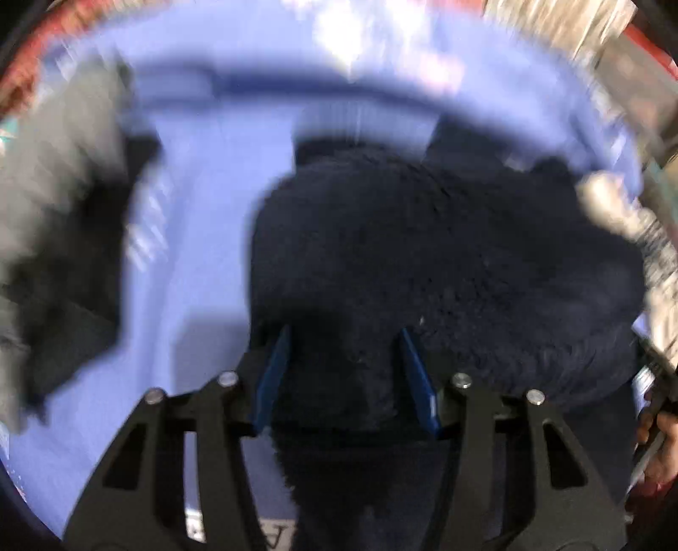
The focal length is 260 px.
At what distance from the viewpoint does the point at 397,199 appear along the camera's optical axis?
160 mm

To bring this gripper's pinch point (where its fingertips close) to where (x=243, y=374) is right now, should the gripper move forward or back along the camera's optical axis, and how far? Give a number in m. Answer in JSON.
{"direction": "back", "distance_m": 0.050}

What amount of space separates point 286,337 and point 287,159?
0.155 meters

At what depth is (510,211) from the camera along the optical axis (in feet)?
0.558

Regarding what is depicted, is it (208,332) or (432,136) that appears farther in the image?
(432,136)

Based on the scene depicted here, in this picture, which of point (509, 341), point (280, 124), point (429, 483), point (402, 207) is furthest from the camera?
point (280, 124)

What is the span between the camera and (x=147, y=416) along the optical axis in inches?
2.04

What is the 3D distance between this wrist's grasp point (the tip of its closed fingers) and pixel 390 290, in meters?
0.034

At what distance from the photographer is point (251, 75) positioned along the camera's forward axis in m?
0.193

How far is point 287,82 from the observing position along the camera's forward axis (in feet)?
0.675

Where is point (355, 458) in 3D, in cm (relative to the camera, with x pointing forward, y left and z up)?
(9.4, -0.6, -8.5)

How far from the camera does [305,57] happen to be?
0.191 m

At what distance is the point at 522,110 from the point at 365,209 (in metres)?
0.294

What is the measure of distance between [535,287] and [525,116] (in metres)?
0.260

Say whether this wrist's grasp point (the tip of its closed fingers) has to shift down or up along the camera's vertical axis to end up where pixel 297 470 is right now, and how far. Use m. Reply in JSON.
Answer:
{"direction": "down", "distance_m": 0.058}

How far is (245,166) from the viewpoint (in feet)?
0.637

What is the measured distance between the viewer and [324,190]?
0.158 m

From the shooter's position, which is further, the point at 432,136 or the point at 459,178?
the point at 432,136

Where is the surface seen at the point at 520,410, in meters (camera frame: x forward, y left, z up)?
(0.060, -0.057, -0.046)

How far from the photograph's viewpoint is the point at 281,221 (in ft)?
0.476

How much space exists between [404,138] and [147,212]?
0.240 metres

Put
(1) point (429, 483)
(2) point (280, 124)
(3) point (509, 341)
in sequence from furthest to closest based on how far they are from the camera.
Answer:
1. (2) point (280, 124)
2. (3) point (509, 341)
3. (1) point (429, 483)

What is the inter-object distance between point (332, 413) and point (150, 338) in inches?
4.55

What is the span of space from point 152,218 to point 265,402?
0.169 metres

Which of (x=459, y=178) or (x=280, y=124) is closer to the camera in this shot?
(x=459, y=178)

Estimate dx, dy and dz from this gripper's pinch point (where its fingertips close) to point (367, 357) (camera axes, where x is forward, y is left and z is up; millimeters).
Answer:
(-16, -12, -6)

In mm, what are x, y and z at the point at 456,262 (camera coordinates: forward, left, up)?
(144, -67, 3)
